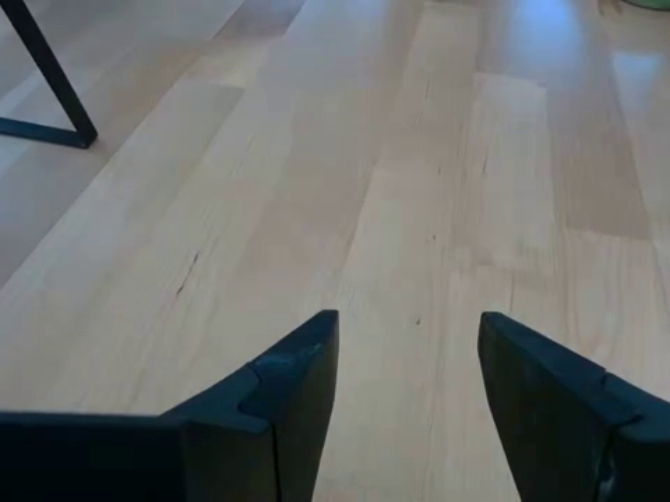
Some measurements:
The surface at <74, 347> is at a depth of 181 millimeters.
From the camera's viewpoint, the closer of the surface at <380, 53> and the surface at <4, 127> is the surface at <4, 127>.
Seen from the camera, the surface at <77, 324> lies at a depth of 187 millimeters.
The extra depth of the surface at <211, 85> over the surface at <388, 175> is 50 millimeters.
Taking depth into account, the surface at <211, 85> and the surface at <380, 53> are 115 millimeters apart.
